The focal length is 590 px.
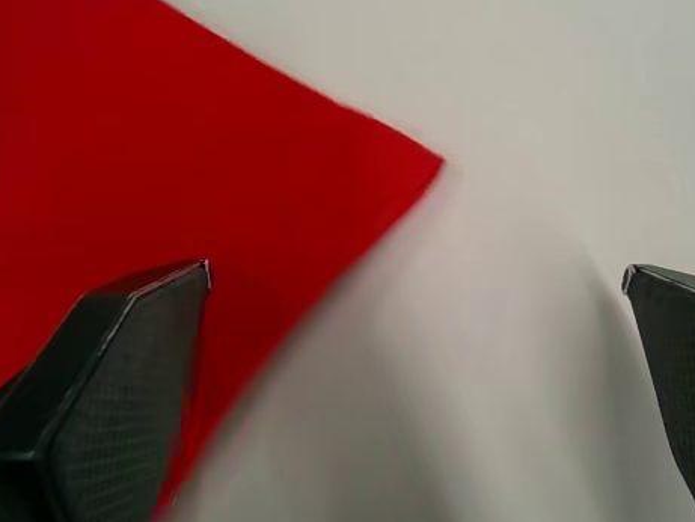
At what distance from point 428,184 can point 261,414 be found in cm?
5.6

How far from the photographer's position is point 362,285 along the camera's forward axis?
0.380ft

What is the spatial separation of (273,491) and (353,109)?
0.257ft

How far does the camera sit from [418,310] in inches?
4.47

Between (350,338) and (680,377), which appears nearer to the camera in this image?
(680,377)

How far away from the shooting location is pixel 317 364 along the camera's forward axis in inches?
4.41

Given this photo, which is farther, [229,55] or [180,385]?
[229,55]

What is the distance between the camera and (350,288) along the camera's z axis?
0.116 meters

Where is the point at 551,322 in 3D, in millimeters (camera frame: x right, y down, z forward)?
(38, 12, 110)

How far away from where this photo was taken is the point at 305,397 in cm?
11.0

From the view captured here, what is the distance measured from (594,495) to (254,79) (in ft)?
0.358

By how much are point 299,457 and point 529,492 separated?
1.60 inches

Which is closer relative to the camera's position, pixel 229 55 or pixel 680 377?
pixel 680 377

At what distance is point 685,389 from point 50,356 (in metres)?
0.080

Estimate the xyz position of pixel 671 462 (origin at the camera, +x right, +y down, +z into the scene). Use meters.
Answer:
(0.056, 0.035, 0.098)

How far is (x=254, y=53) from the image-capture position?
5.40 inches

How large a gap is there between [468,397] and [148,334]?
5.9 centimetres

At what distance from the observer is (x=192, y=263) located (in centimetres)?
10.4

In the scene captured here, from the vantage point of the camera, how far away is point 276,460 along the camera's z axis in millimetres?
106

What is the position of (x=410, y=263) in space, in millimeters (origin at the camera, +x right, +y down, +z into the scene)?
(13, 0, 116)

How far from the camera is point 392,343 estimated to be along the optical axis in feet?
0.367
